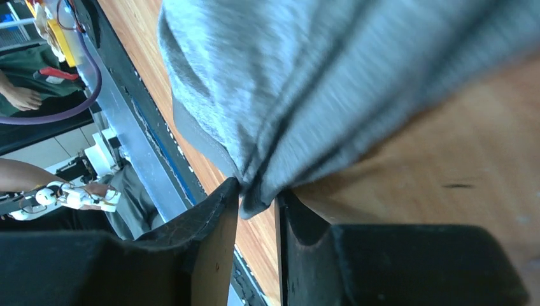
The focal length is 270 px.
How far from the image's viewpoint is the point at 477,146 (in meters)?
0.066

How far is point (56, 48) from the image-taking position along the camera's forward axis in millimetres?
681

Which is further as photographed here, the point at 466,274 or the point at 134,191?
the point at 134,191

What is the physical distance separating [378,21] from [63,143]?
4.273 m

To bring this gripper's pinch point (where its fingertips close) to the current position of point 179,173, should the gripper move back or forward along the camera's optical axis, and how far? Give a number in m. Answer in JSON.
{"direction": "forward", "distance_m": 0.196}

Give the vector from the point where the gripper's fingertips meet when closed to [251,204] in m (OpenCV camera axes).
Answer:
(-0.003, 0.010, -0.003)

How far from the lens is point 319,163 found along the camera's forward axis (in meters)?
0.106

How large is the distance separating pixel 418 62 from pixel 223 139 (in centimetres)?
9.2

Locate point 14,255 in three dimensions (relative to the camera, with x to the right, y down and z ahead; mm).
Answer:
(-30, 12, 32)

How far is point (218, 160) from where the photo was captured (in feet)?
0.525

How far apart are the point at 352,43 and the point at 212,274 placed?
0.079 metres

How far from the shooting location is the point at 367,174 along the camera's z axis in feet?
0.322

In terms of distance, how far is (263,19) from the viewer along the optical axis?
9.4 centimetres

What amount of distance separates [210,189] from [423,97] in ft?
0.731

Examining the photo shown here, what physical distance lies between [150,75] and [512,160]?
265mm

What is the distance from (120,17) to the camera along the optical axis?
0.247 metres

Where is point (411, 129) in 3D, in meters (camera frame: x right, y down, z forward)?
(0.041, -0.006, 0.077)

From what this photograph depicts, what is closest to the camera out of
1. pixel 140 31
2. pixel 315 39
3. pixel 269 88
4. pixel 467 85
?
pixel 467 85

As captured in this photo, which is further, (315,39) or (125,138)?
(125,138)

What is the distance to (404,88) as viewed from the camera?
0.233ft

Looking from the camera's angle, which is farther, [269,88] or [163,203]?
[163,203]

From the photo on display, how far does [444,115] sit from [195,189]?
287 mm

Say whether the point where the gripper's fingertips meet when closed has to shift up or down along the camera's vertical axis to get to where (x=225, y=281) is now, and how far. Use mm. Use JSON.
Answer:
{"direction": "down", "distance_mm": 34}

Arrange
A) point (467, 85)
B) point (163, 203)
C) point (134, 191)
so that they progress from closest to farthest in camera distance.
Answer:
point (467, 85), point (163, 203), point (134, 191)

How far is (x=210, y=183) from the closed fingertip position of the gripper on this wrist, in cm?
11.7

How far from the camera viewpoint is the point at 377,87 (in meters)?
0.074

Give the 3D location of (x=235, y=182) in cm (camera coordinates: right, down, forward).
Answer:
(-1.6, 1.6, 14.2)
